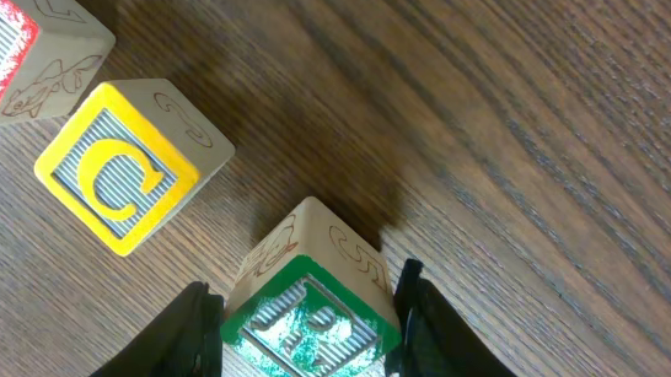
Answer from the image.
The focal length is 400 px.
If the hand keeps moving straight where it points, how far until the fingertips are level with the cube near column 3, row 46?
0.6 in
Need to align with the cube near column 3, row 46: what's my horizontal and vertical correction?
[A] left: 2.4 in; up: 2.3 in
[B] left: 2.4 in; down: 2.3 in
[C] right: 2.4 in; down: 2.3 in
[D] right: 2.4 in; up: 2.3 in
[A]
